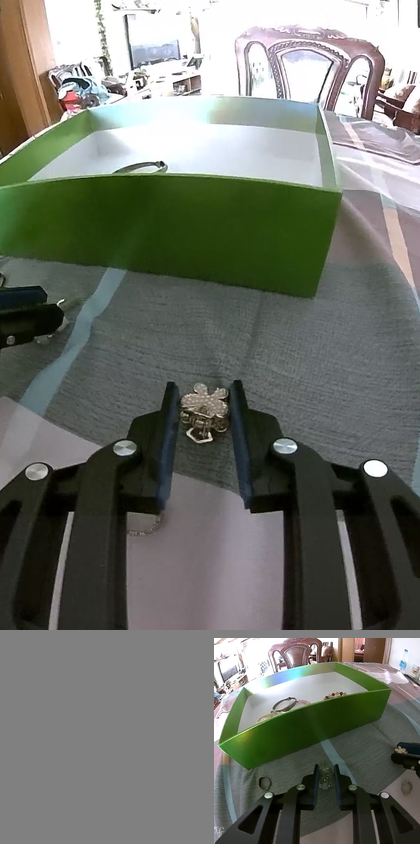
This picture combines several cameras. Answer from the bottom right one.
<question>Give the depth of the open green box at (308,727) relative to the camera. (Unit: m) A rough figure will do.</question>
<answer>Measured from the camera, the open green box at (308,727) is 0.13 m away.</answer>
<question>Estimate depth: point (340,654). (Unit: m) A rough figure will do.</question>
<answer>Relative to the camera, point (340,654) sits at a depth of 1.53 m.</answer>
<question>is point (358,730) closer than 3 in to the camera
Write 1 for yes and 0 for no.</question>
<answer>0</answer>
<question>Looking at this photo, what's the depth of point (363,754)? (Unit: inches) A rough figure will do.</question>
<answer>Point (363,754) appears at a camera distance of 6 in.</answer>
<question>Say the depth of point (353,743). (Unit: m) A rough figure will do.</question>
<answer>The camera sees point (353,743) at a depth of 0.16 m.</answer>
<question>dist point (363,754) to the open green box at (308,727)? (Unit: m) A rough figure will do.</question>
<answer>Going straight from point (363,754) to the open green box at (308,727) covers 0.09 m.</answer>
